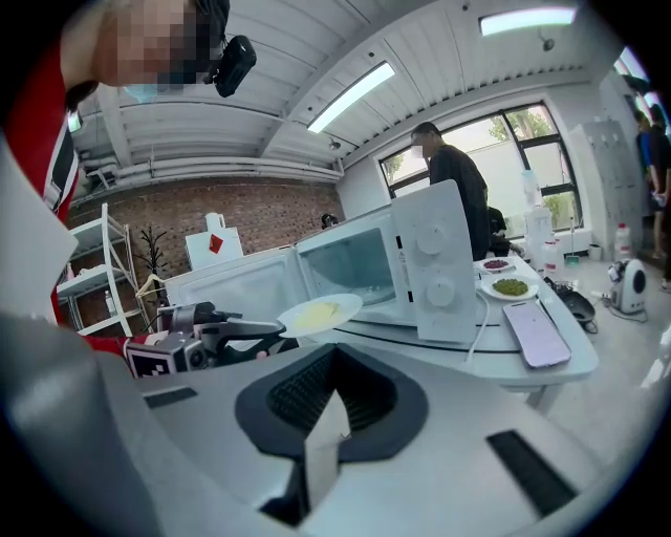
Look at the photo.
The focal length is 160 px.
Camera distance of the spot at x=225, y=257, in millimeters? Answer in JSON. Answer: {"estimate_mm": 1325}
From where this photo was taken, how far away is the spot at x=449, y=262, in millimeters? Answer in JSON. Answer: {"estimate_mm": 173}
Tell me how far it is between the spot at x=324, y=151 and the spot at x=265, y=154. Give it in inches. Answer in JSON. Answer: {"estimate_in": 42.1}
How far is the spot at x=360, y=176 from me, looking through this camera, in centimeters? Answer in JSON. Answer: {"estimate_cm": 284.6}
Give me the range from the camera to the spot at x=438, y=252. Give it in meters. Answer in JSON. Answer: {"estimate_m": 0.170}
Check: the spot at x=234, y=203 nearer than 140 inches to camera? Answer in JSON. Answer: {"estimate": true}
